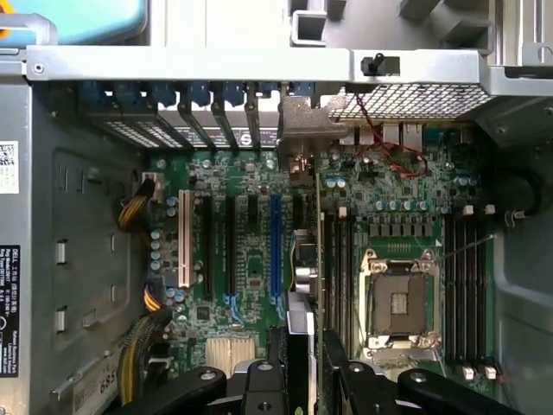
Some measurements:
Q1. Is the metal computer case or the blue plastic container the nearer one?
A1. the metal computer case

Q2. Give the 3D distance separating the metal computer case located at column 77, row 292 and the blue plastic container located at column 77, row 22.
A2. 23.5 cm

